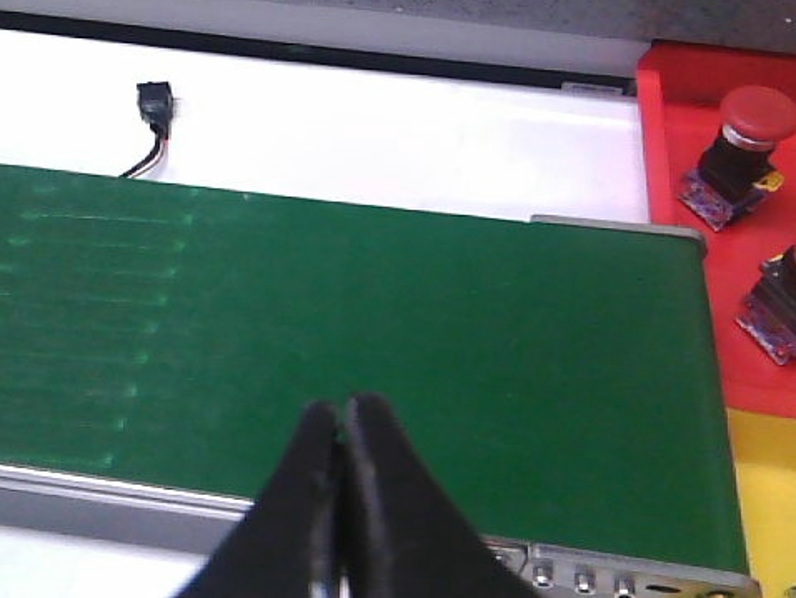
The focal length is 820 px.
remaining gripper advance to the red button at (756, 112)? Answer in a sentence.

The forward offset of the red button at (756, 112) from the gripper's fingertips along the gripper's axis is 31.0 centimeters.

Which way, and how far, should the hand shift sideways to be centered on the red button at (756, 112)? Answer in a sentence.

Measured sideways from the fingers, the position of the red button at (756, 112) is 20.2 centimeters right.

